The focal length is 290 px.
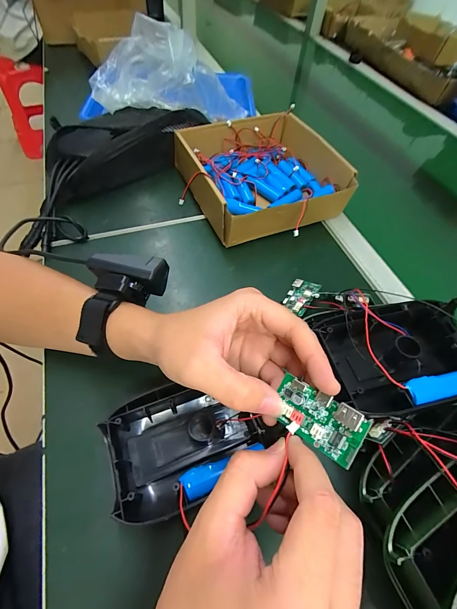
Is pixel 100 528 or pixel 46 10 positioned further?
pixel 46 10

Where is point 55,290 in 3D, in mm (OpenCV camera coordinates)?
(-162, -13, 272)

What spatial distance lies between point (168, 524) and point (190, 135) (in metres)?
0.506

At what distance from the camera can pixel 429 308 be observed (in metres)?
0.269

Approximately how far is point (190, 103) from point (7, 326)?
0.476 m

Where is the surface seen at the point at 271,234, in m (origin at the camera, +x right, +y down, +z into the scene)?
(0.063, -0.101, 0.421)

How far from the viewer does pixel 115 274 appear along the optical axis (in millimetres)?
259

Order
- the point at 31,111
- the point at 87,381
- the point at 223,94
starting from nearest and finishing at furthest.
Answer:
the point at 87,381 → the point at 223,94 → the point at 31,111

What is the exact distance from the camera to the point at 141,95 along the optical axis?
47.3 centimetres

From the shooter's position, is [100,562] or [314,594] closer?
[314,594]

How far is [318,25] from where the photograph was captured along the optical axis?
3.002 feet

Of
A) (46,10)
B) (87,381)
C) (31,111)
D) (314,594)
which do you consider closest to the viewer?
(314,594)

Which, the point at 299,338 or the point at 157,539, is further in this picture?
the point at 157,539

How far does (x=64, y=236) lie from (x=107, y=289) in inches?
8.10

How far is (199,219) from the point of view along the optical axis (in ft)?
1.458

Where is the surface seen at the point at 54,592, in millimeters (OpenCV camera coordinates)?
(-124, 206, 208)

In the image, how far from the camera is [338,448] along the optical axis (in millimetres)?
166

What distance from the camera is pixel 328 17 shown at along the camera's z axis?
89.1cm

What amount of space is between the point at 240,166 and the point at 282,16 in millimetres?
1116

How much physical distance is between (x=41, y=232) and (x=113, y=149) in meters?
0.151

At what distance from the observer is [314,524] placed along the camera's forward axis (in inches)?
4.88

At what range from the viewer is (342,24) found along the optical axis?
35.43 inches
